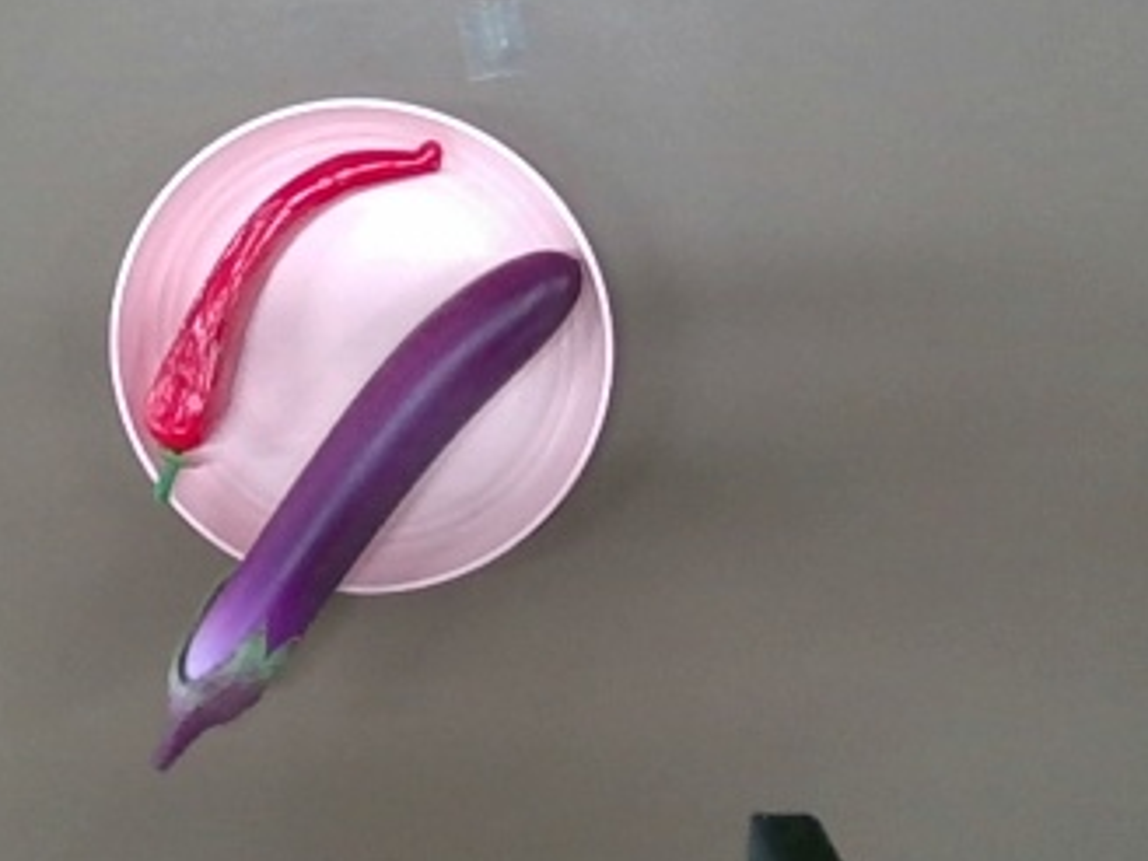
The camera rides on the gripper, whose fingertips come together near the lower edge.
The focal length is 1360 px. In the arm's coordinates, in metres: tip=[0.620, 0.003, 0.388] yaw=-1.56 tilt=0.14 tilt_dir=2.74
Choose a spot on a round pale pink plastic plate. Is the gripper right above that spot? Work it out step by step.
Round pale pink plastic plate: pixel (383, 253)
Spot straight below the gripper: (463, 290)
Gap right in the picture ≈ -0.033 m
Gap up in the picture ≈ 0.010 m
Picture right, in the arm's axes = (cos(yaw), sin(yaw)) = (cos(-1.56), sin(-1.56)) = (0.011, -1.000)
Picture up, in the arm's axes = (-sin(yaw), cos(yaw)) = (1.000, 0.011)
Move = gap right * picture right + gap up * picture up = -0.033 * (0.011, -1.000) + 0.010 * (1.000, 0.011) = (0.010, 0.033) m
Goal = tip + move = (0.620, 0.003) + (0.010, 0.033) = (0.630, 0.036) m
Distance to move = sqrt(0.010^2 + 0.033^2) = 0.034 m
Lined up (within 0.02 m)? 0.034 >= 0.02, so no
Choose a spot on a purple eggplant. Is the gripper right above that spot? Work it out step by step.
Purple eggplant: pixel (502, 316)
Spot straight below the gripper: (463, 290)
Gap right in the picture ≈ 0.015 m
Gap up in the picture ≈ -0.008 m
Picture right, in the arm's axes = (cos(yaw), sin(yaw)) = (cos(-1.56), sin(-1.56)) = (0.011, -1.000)
Picture up, in the arm's axes = (-sin(yaw), cos(yaw)) = (1.000, 0.011)
Move = gap right * picture right + gap up * picture up = 0.015 * (0.011, -1.000) + (-0.008) * (1.000, 0.011) = (-0.008, -0.015) m
Goal = tip + move = (0.620, 0.003) + (-0.008, -0.015) = (0.612, -0.012) m
Distance to move = sqrt((-0.008)^2 + (-0.015)^2) = 0.017 m
Lined up (within 0.02 m)? 0.017 < 0.02, so yes
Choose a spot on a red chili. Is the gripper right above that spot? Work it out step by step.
Red chili: pixel (197, 365)
Spot straight below the gripper: (463, 290)
Gap right in the picture ≈ -0.103 m
Gap up in the picture ≈ -0.029 m
Picture right, in the arm's axes = (cos(yaw), sin(yaw)) = (cos(-1.56), sin(-1.56)) = (0.011, -1.000)
Picture up, in the arm's axes = (-sin(yaw), cos(yaw)) = (1.000, 0.011)
Move = gap right * picture right + gap up * picture up = -0.103 * (0.011, -1.000) + (-0.029) * (1.000, 0.011) = (-0.030, 0.103) m
Goal = tip + move = (0.620, 0.003) + (-0.030, 0.103) = (0.590, 0.106) m
Distance to move = sqrt((-0.030)^2 + 0.103^2) = 0.107 m
Lined up (within 0.02 m)? 0.107 >= 0.02, so no
